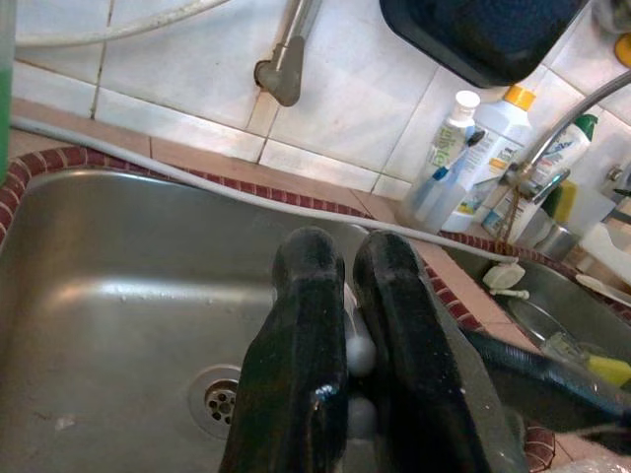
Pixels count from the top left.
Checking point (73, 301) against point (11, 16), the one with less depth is point (11, 16).
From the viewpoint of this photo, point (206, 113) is 452 mm away.
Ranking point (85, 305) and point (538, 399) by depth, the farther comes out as point (85, 305).
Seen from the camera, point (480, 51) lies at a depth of 490 mm.
